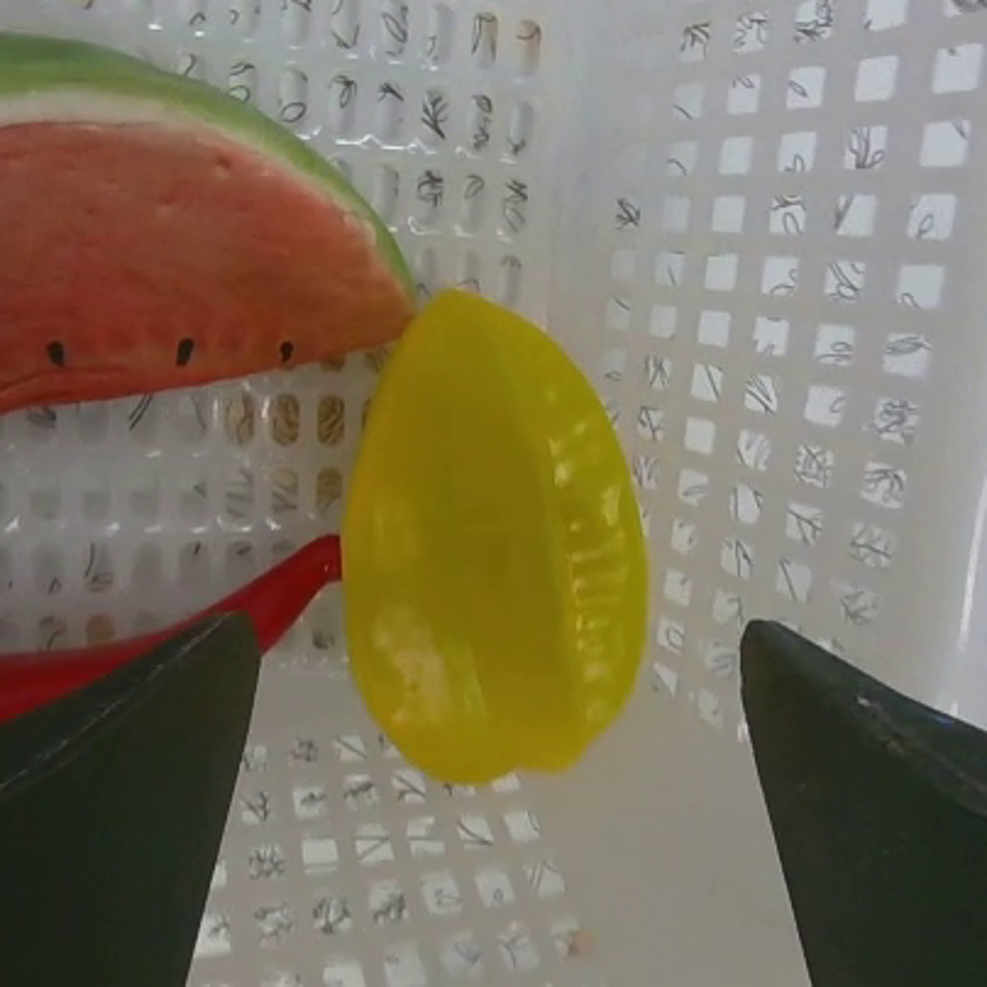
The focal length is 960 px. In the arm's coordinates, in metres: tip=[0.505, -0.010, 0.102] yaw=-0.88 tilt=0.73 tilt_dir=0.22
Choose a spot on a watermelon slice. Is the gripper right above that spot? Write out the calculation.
Watermelon slice: pixel (35, 203)
Spot straight below the gripper: (442, 593)
Gap right in the picture: about -0.061 m
Gap up in the picture: about 0.066 m
Picture right, in the arm's axes = (cos(yaw), sin(yaw)) = (cos(-0.88), sin(-0.88)) = (0.637, -0.771)
Picture up, in the arm's axes = (-sin(yaw), cos(yaw)) = (0.771, 0.637)
Move = gap right * picture right + gap up * picture up = -0.061 * (0.637, -0.771) + 0.066 * (0.771, 0.637) = (0.012, 0.089) m
Goal = tip + move = (0.505, -0.010) + (0.012, 0.089) = (0.517, 0.079) m
Distance to move = sqrt(0.012^2 + 0.089^2) = 0.090 m
Lined up (within 0.02 m)? 0.090 >= 0.02, so no
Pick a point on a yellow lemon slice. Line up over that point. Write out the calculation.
Yellow lemon slice: pixel (477, 568)
Spot straight below the gripper: (442, 593)
Gap right in the picture: about 0.007 m
Gap up in the picture: about 0.004 m
Picture right, in the arm's axes = (cos(yaw), sin(yaw)) = (cos(-0.88), sin(-0.88)) = (0.637, -0.771)
Picture up, in the arm's axes = (-sin(yaw), cos(yaw)) = (0.771, 0.637)
Move = gap right * picture right + gap up * picture up = 0.007 * (0.637, -0.771) + 0.004 * (0.771, 0.637) = (0.008, -0.003) m
Goal = tip + move = (0.505, -0.010) + (0.008, -0.003) = (0.513, -0.013) m
Distance to move = sqrt(0.008^2 + (-0.003)^2) = 0.009 m
Lined up before the move (within 0.02 m)? 0.009 < 0.02, so yes
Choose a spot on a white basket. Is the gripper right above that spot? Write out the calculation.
White basket: pixel (890, 299)
Spot straight below the gripper: (442, 593)
Gap right in the picture: about 0.064 m
Gap up in the picture: about 0.052 m
Picture right, in the arm's axes = (cos(yaw), sin(yaw)) = (cos(-0.88), sin(-0.88)) = (0.637, -0.771)
Picture up, in the arm's axes = (-sin(yaw), cos(yaw)) = (0.771, 0.637)
Move = gap right * picture right + gap up * picture up = 0.064 * (0.637, -0.771) + 0.052 * (0.771, 0.637) = (0.081, -0.016) m
Goal = tip + move = (0.505, -0.010) + (0.081, -0.016) = (0.586, -0.026) m
Distance to move = sqrt(0.081^2 + (-0.016)^2) = 0.083 m
Lined up (within 0.02 m)? 0.083 >= 0.02, so no
